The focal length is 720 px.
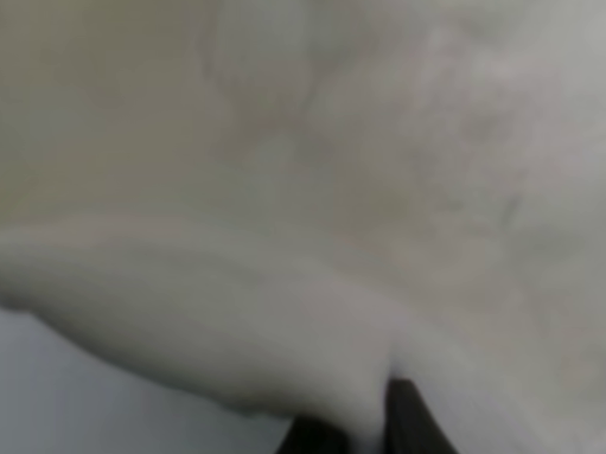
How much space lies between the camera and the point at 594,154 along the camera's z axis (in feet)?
0.566

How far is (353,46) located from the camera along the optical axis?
6.76 inches

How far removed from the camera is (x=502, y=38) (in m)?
0.172

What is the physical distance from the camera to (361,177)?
17.5 cm

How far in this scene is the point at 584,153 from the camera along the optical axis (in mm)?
173

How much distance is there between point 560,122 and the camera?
173 mm

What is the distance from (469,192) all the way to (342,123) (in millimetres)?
35

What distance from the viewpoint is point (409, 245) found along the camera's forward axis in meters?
0.177

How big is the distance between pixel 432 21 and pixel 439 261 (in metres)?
0.058

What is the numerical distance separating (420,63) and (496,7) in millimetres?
22

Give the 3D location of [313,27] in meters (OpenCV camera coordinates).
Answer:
(0.003, -0.047, 0.172)

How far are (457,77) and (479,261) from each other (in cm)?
4.5

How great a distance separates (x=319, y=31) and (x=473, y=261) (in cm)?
6.7

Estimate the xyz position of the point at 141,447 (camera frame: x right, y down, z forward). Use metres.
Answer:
(-0.041, 0.056, 0.187)

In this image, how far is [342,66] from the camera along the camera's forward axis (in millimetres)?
172

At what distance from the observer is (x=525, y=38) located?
0.172 metres

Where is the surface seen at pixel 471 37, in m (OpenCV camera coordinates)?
(0.040, -0.045, 0.171)
